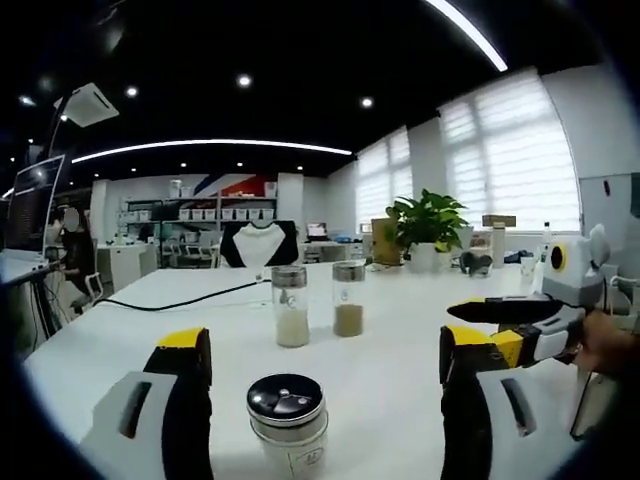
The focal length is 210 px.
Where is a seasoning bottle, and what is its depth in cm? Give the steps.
Position in the image: (287, 280)
Edge pixels: (274, 307), (306, 306)
Apparent size = √((306 - 274)² + (307 - 306)²) = 32 px
Real size ≈ 4.7 cm
Distance from the camera = focal length · real size / apparent size = 210 · 4.7 / 32 = 30.8 cm
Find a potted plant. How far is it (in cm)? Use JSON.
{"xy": [427, 220], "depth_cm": 79.8}
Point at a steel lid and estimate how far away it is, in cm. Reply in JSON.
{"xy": [283, 400], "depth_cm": 8.2}
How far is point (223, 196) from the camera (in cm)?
460.0
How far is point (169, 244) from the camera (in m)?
3.695
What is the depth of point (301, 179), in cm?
544.7
